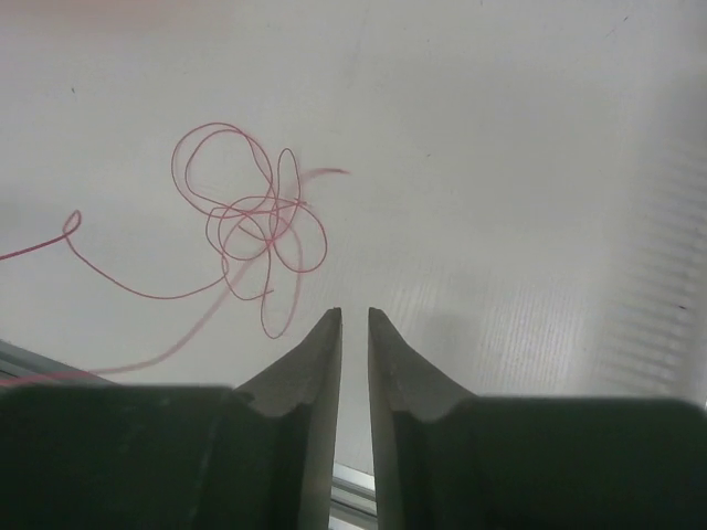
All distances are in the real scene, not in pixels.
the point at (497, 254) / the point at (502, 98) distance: 12.9 centimeters
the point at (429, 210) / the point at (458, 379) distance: 13.7 centimeters
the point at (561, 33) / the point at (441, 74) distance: 9.9 centimeters
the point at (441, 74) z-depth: 36.7 centimeters
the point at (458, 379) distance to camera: 33.5 centimeters
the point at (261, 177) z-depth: 39.2 centimeters
